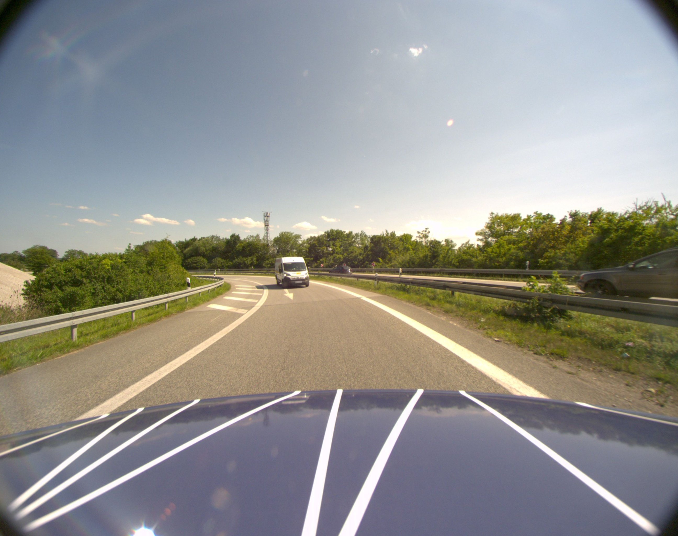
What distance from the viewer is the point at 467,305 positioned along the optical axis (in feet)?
27.3

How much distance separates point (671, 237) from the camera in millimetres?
11833

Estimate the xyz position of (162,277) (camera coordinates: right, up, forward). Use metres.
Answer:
(-10.97, -0.41, 14.70)

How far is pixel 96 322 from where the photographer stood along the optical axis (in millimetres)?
6239

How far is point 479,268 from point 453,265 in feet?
11.0

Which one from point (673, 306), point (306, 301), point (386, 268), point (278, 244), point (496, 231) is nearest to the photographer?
point (673, 306)

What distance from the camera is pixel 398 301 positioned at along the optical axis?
10377 mm

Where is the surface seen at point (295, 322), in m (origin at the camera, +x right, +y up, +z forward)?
(-1.37, -1.59, 7.33)

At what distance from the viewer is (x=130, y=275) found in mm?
15959

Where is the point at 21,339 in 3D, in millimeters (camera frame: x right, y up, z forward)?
(-6236, -1338, 4655)

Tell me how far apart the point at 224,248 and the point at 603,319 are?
286 feet

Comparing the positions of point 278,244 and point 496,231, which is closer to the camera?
point 496,231

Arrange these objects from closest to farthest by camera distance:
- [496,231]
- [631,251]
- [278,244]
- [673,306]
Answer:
[673,306]
[631,251]
[496,231]
[278,244]

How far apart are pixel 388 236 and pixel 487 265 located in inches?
878

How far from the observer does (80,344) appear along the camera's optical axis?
5.91 m

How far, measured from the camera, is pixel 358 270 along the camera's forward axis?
39.6 m

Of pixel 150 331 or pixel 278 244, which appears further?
pixel 278 244

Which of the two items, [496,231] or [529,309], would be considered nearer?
[529,309]

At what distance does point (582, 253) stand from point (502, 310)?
14.2 metres

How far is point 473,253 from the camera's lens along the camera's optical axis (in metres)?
24.0

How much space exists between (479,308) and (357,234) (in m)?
50.9

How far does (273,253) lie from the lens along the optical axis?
235 feet

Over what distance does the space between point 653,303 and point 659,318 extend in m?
5.33
